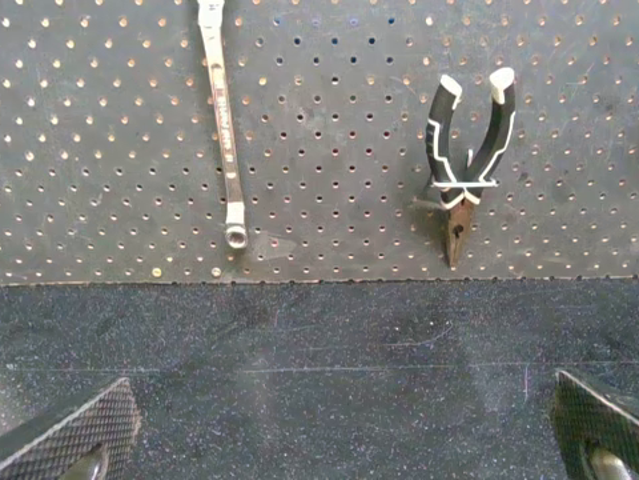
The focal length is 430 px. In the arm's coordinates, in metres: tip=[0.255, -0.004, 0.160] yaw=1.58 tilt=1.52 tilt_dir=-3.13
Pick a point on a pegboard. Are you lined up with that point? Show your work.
Pegboard: pixel (71, 180)
Going straight down, the gripper lands: below the image
Gap right in the image ~ -0.221 m
Gap up in the image ~ 0.236 m
Image right, in the arm's axes = (cos(yaw), sin(yaw)) = (cos(1.58), sin(1.58)) = (-0.009, 1.000)
Image up, in the arm's axes = (-sin(yaw), cos(yaw)) = (-1.000, -0.009)
Move = gap right * image right + gap up * image up = -0.221 * (-0.009, 1.000) + 0.236 * (-1.000, -0.009) = (-0.234, -0.223) m
Target = tip + move = (0.255, -0.004) + (-0.234, -0.223) = (0.021, -0.227) m
Length of the move = sqrt((-0.234)**2 + (-0.223)**2) = 0.323 m
Lined up (within 0.02 m)? 0.323 >= 0.02, so no
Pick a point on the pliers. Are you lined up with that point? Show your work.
Pliers: pixel (462, 175)
Going straight down, the gripper lands: below the image
Gap right in the image ~ 0.086 m
Gap up in the image ~ 0.261 m
Image right, in the arm's axes = (cos(yaw), sin(yaw)) = (cos(1.58), sin(1.58)) = (-0.009, 1.000)
Image up, in the arm's axes = (-sin(yaw), cos(yaw)) = (-1.000, -0.009)
Move = gap right * image right + gap up * image up = 0.086 * (-0.009, 1.000) + 0.261 * (-1.000, -0.009) = (-0.262, 0.084) m
Target = tip + move = (0.255, -0.004) + (-0.262, 0.084) = (-0.007, 0.080) m
Length of the move = sqrt((-0.262)**2 + 0.084**2) = 0.275 m
Lined up (within 0.02 m)? 0.275 >= 0.02, so no
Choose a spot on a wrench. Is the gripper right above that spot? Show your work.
Wrench: pixel (211, 24)
Going straight down, the gripper lands: below the image
Gap right in the image ~ -0.094 m
Gap up in the image ~ 0.233 m
Image right, in the arm's axes = (cos(yaw), sin(yaw)) = (cos(1.58), sin(1.58)) = (-0.009, 1.000)
Image up, in the arm's axes = (-sin(yaw), cos(yaw)) = (-1.000, -0.009)
Move = gap right * image right + gap up * image up = -0.094 * (-0.009, 1.000) + 0.233 * (-1.000, -0.009) = (-0.232, -0.096) m
Target = tip + move = (0.255, -0.004) + (-0.232, -0.096) = (0.023, -0.100) m
Length of the move = sqrt((-0.232)**2 + (-0.096)**2) = 0.251 m
Lined up (within 0.02 m)? 0.251 >= 0.02, so no
